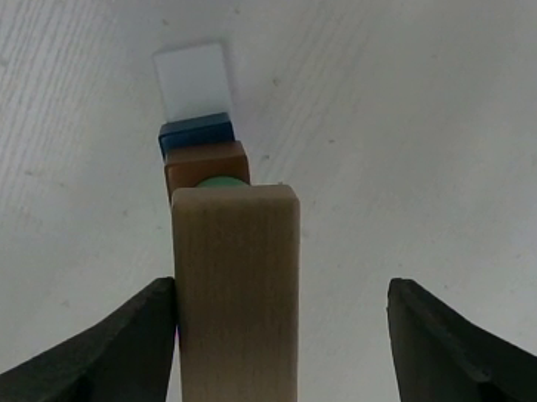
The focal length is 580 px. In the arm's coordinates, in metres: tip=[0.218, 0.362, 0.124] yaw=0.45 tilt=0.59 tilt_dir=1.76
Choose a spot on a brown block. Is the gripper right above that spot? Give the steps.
Brown block: at (237, 234)
Where the gripper would land: (287, 275)
Error right in the picture ≈ -0.014 m
Error up in the picture ≈ 0.015 m
Picture right, in the arm's axes = (cos(yaw), sin(yaw)) = (cos(0.45), sin(0.45)) = (0.900, 0.435)
Picture up, in the arm's axes = (-sin(yaw), cos(yaw)) = (-0.435, 0.900)
Move = error right × picture right + error up × picture up = -0.014 × (0.900, 0.435) + 0.015 × (-0.435, 0.900) = (-0.019, 0.007) m
Goal = tip + move = (0.218, 0.362) + (-0.019, 0.007) = (0.199, 0.369) m
Length of the move = √((-0.019)² + 0.007²) = 0.02025 m
Lined up (within 0.02 m)? 0.02025 ≥ 0.02, so no
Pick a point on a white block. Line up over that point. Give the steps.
White block: at (194, 77)
Where the gripper would land: (287, 275)
Error right in the picture ≈ -0.020 m
Error up in the picture ≈ 0.039 m
Picture right, in the arm's axes = (cos(yaw), sin(yaw)) = (cos(0.45), sin(0.45)) = (0.900, 0.435)
Picture up, in the arm's axes = (-sin(yaw), cos(yaw)) = (-0.435, 0.900)
Move = error right × picture right + error up × picture up = -0.020 × (0.900, 0.435) + 0.039 × (-0.435, 0.900) = (-0.035, 0.026) m
Goal = tip + move = (0.218, 0.362) + (-0.035, 0.026) = (0.183, 0.388) m
Length of the move = √((-0.035)² + 0.026²) = 0.044 m
Lined up already (within 0.02 m)? 0.044 ≥ 0.02, so no
